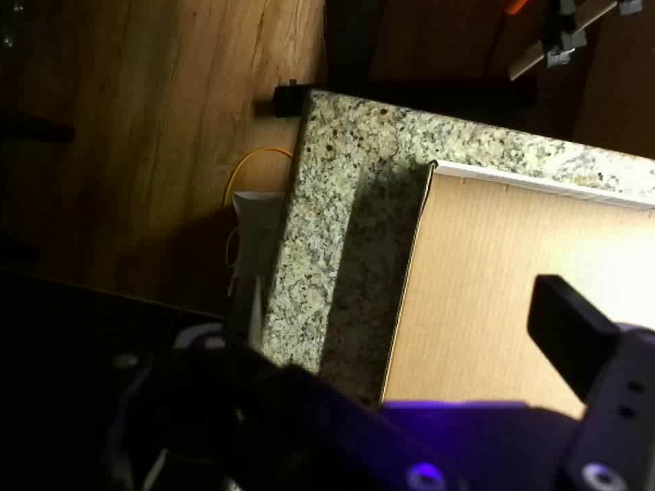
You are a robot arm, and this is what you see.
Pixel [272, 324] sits 0.54 meters from the camera.
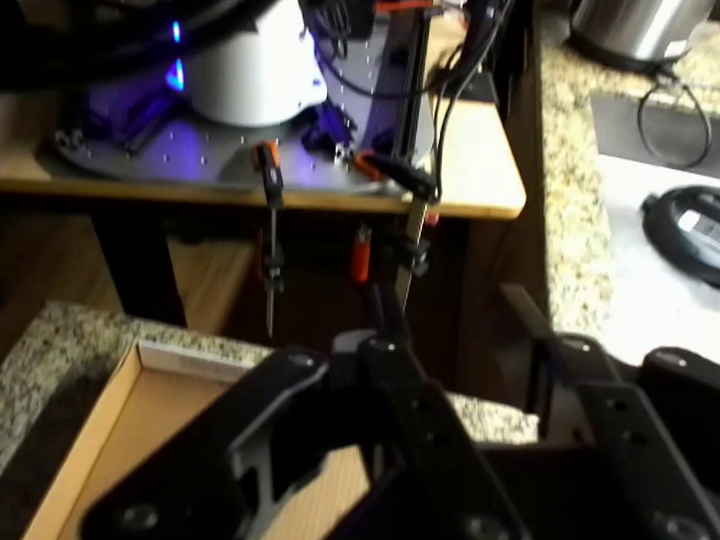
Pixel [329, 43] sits 0.79 meters from the camera.
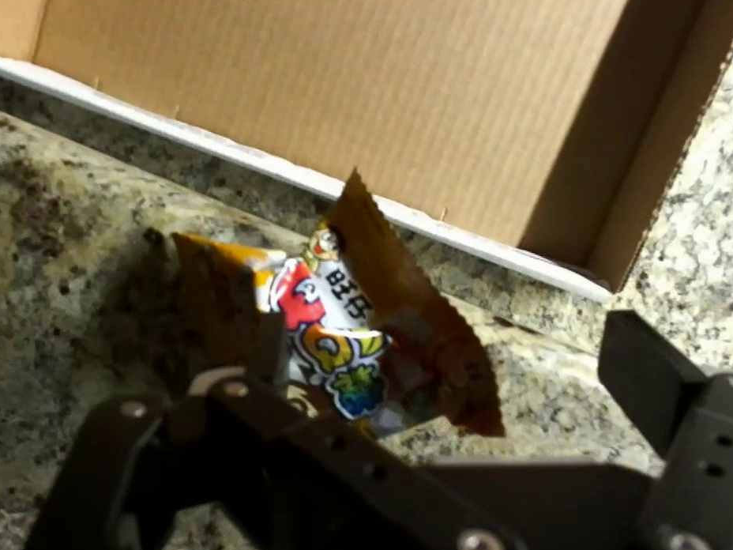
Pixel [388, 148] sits 0.30 meters from the camera.
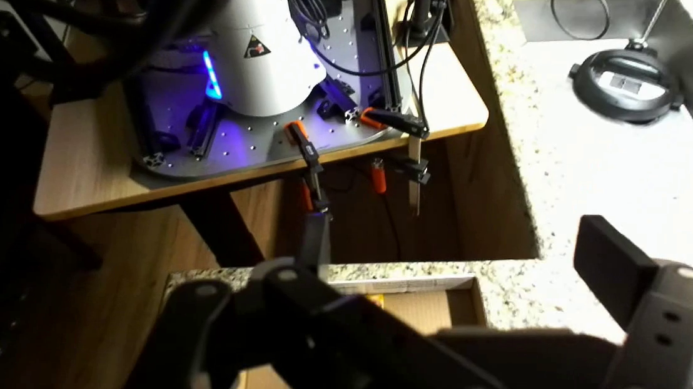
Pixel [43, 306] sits 1.58 meters from the camera.
